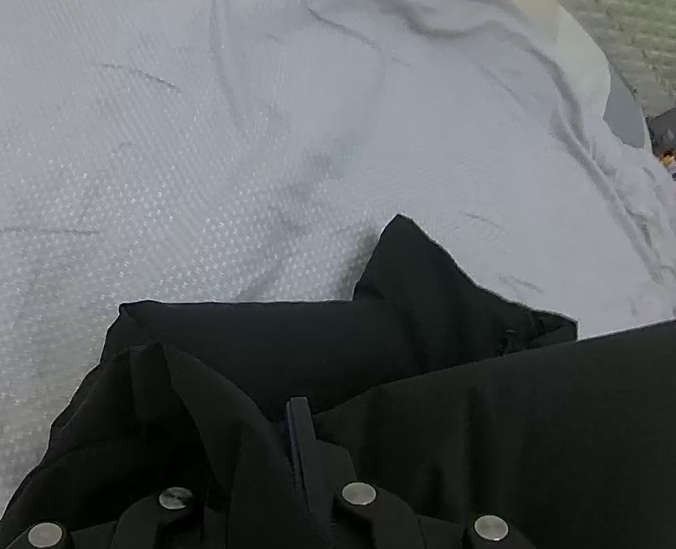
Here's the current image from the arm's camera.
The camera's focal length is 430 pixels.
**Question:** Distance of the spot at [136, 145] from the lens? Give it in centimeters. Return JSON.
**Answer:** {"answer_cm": 26.4}

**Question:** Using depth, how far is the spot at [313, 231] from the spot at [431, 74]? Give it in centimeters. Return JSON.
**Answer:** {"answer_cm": 29.7}

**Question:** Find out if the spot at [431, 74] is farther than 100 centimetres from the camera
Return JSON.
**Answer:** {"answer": false}

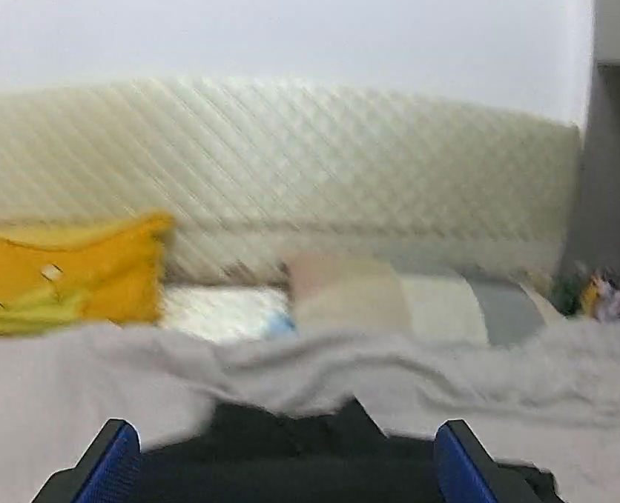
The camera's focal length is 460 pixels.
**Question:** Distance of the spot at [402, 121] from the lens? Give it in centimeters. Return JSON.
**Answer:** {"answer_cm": 113.8}

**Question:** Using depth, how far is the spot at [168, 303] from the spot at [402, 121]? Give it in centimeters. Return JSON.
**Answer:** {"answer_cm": 73.7}

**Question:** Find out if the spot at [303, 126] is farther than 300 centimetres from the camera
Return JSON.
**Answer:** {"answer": false}

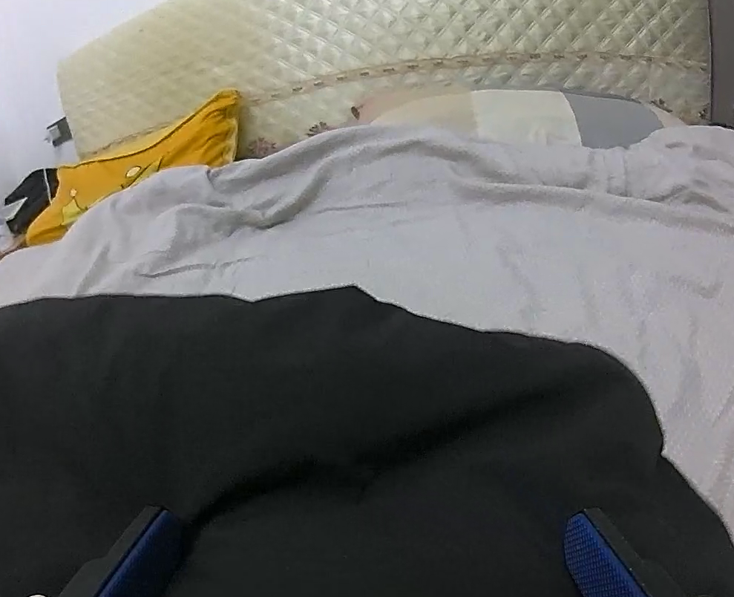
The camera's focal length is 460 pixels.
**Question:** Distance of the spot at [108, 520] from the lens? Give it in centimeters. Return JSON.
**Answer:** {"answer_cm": 10.5}

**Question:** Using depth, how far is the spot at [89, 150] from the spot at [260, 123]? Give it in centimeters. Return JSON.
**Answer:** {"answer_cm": 58.4}

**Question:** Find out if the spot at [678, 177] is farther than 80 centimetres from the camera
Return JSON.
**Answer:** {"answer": false}

